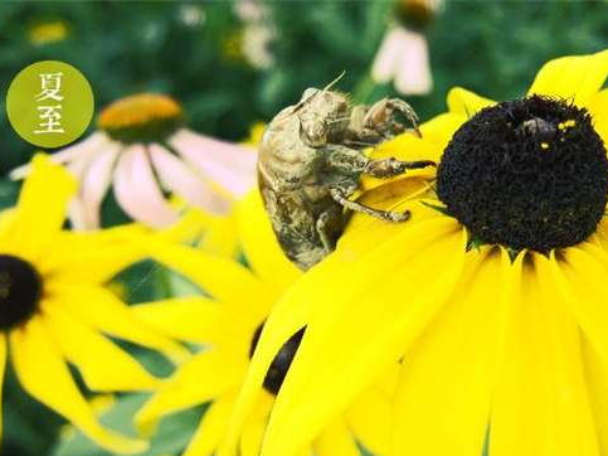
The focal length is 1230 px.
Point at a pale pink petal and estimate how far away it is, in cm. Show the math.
Location: (69, 154)
Edge pixels: (10, 176), (108, 139)
Span in pixels = √((108 - 10)² + (176 - 139)²) = 105 px
Real span ≈ 2.8 cm
Distance = focal length × real span / span in pixels = 1230 × 2.8 / 105 = 32.8 cm
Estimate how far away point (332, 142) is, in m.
0.189
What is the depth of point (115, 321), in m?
0.270
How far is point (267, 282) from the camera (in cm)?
24.7
